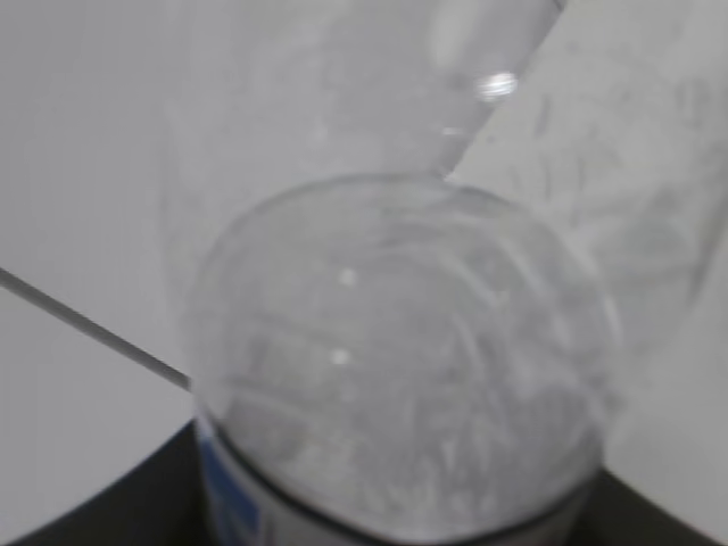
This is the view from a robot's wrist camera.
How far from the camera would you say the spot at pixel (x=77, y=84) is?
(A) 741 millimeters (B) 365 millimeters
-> B
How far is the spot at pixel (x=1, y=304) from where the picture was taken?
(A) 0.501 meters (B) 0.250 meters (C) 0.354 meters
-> C
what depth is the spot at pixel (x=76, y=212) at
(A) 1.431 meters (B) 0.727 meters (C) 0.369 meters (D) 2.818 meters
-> C
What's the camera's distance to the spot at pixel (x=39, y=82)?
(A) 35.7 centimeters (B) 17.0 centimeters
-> A
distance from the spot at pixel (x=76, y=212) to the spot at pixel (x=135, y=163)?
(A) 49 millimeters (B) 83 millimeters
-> A
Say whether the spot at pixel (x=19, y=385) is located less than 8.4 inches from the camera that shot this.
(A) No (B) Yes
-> A
